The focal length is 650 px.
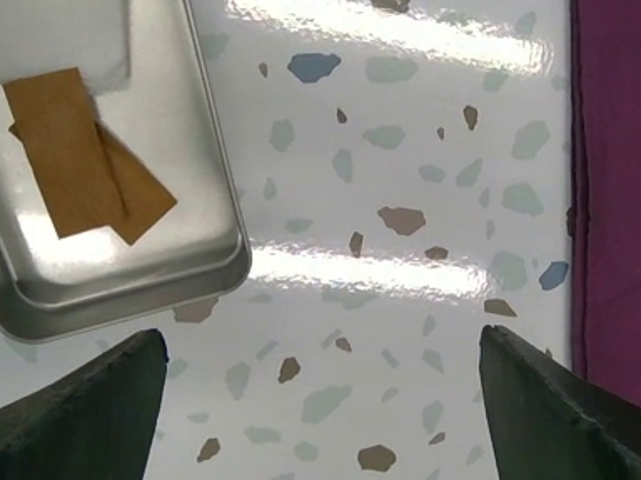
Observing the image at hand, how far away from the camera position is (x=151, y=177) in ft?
0.795

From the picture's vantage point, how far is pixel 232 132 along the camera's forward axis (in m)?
0.245

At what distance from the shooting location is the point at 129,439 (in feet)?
0.412

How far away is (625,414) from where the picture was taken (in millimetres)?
91

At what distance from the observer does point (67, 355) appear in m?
0.258

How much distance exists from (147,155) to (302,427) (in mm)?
135

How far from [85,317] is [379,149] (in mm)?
129

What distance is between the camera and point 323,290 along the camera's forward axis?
271mm

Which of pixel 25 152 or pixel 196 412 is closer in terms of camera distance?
pixel 25 152

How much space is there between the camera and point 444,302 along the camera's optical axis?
0.934 ft

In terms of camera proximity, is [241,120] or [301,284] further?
[301,284]

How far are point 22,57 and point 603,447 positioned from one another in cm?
20.8

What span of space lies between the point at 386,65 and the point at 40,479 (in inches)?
7.80

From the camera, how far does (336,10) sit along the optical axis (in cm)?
24.0

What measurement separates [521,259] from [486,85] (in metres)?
0.079

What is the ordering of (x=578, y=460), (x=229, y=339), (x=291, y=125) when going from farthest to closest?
(x=229, y=339), (x=291, y=125), (x=578, y=460)

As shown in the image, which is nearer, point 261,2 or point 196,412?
point 261,2

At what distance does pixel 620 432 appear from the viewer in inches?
3.32

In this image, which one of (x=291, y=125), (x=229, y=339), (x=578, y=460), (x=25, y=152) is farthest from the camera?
(x=229, y=339)

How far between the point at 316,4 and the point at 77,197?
111 millimetres

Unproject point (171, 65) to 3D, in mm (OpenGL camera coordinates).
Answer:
(-53, 62, -234)

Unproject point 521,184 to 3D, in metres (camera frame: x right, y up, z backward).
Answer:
(0.087, 0.024, -0.276)

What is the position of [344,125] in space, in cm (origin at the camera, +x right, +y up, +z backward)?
(1.0, 4.4, -25.3)
